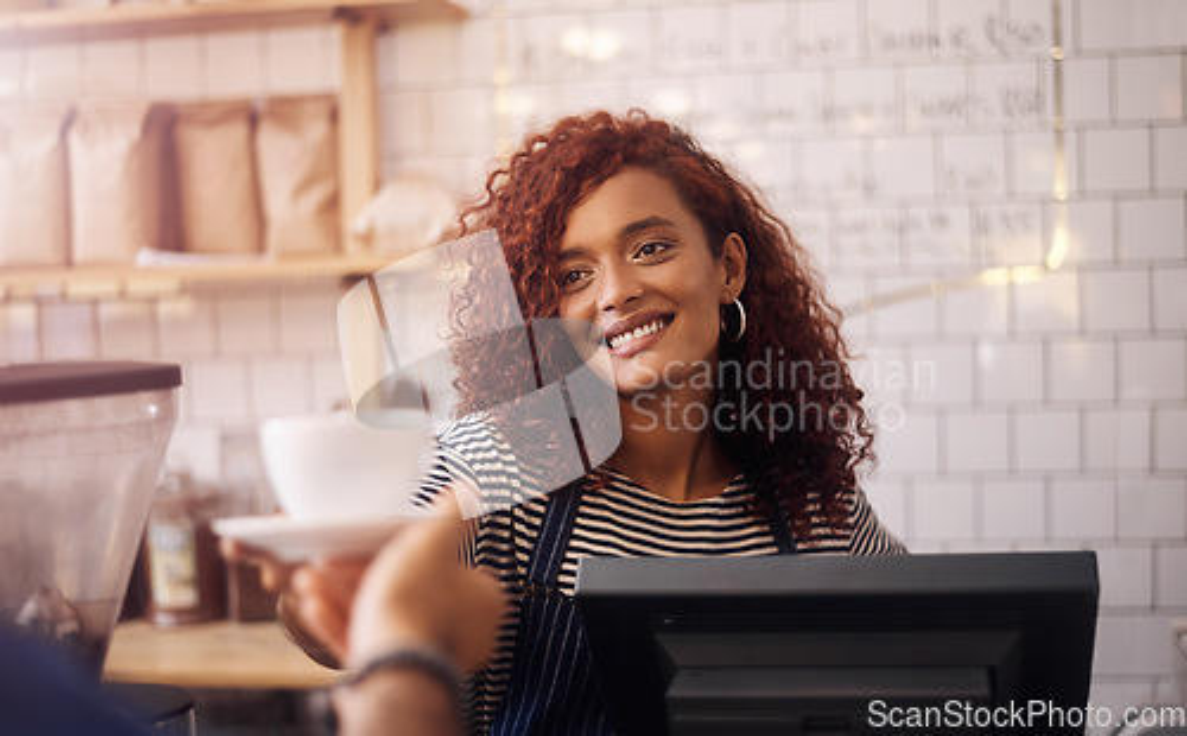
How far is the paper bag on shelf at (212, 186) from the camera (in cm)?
228.7
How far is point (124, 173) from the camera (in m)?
2.240
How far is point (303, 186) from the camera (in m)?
2.260
